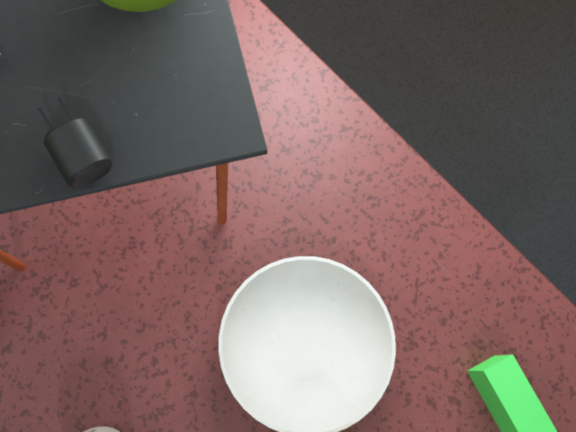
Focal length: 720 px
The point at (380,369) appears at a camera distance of sixty-five centimetres.
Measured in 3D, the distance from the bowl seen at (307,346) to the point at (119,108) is thirty-three centimetres.
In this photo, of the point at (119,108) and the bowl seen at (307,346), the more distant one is the bowl seen at (307,346).
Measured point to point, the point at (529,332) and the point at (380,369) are sixteen centimetres apart.
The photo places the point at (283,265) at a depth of sixty-six centimetres.
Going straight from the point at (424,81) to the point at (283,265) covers one hundred seven centimetres.
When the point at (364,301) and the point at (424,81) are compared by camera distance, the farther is the point at (424,81).
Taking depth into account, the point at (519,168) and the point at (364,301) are one hundred four centimetres apart.
